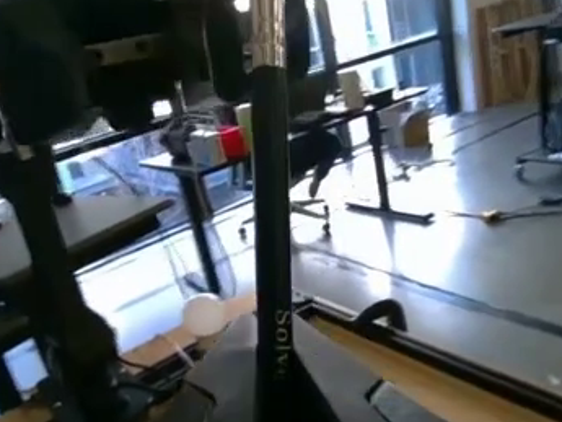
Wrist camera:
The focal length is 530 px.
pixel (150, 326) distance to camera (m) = 2.70
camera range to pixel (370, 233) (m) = 3.34
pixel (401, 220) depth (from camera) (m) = 3.43
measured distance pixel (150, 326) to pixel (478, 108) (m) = 4.30
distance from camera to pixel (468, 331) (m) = 2.19
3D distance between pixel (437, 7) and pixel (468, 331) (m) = 4.08
